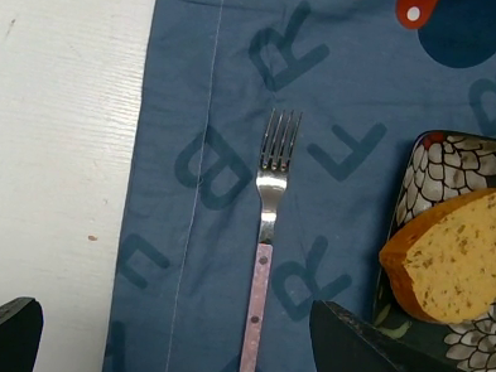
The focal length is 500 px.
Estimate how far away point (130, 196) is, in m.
0.373
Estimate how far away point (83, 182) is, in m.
0.373
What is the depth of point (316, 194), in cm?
37.5
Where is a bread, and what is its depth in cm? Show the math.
Pixel: (462, 254)
Endpoints: (436, 205), (490, 303)
Apparent size = sqrt((490 - 436)^2 + (303 - 205)^2) = 112 px
Physical size ≈ 8.2 cm
Depth = focal length * physical size / apparent size = 500 * 8.2 / 112 = 36.6 cm
